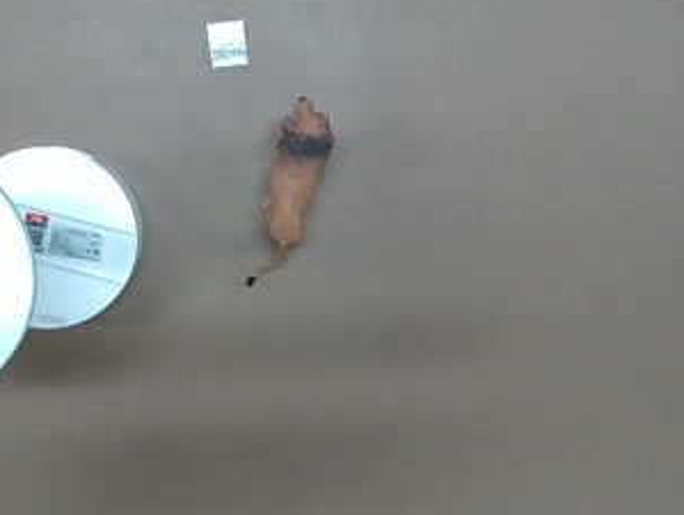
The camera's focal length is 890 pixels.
The camera sees the surface at column 529, row 296 at a depth of 63.3cm.
The surface at column 529, row 296 and the surface at column 1, row 90 sit about 38.7cm from each other.
Relative to the camera, the surface at column 120, row 133 sits at a depth of 58.3cm.
The distance between the lens and the surface at column 529, row 92 is 61.4cm.
The distance between the lens and the surface at column 58, row 314 is 57.2cm.
The camera is separated from the surface at column 1, row 90 by 56.8cm.
